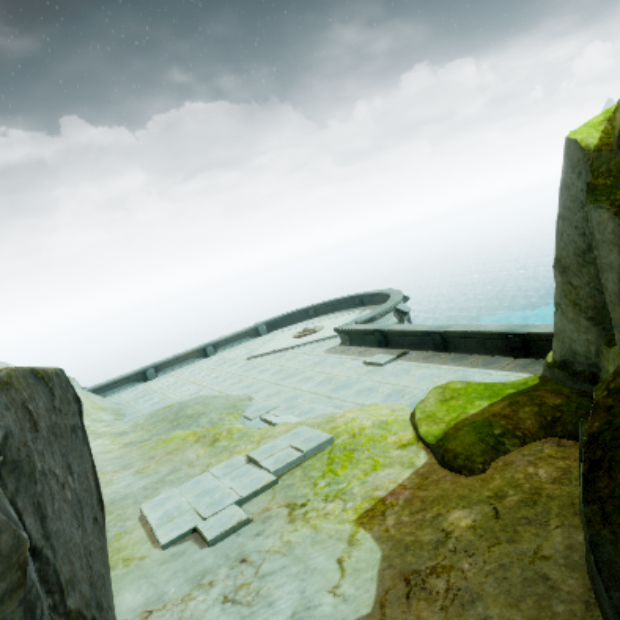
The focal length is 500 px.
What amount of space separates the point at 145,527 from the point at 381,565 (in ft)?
19.5

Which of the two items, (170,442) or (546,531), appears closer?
(546,531)

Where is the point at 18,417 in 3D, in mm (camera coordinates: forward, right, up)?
(2158, -1095, -391)

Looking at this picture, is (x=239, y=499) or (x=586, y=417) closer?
(x=586, y=417)

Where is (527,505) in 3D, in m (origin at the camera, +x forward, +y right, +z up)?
(7.55, 3.29, -2.88)

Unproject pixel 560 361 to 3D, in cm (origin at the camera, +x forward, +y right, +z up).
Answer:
(1088, 567, -113)

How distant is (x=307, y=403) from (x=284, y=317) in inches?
746

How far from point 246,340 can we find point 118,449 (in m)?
17.6

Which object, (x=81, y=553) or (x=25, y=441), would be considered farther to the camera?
(x=81, y=553)

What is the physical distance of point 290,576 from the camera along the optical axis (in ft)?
26.8

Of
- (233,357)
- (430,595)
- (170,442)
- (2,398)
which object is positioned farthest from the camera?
(233,357)

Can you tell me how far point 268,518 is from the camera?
10.1 metres

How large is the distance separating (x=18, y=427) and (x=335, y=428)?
37.5 feet

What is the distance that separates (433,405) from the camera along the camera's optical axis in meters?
11.8

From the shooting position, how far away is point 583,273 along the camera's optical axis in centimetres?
974

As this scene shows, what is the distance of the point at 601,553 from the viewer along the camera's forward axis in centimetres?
495

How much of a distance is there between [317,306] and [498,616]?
30312 millimetres

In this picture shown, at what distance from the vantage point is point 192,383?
27.6 metres

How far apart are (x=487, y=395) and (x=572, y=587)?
5788 millimetres

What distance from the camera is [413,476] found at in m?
9.57

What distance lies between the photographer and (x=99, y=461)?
54.9ft

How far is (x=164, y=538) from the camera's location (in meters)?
10.5

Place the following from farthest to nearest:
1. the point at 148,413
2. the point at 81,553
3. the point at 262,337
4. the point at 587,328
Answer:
1. the point at 262,337
2. the point at 148,413
3. the point at 587,328
4. the point at 81,553
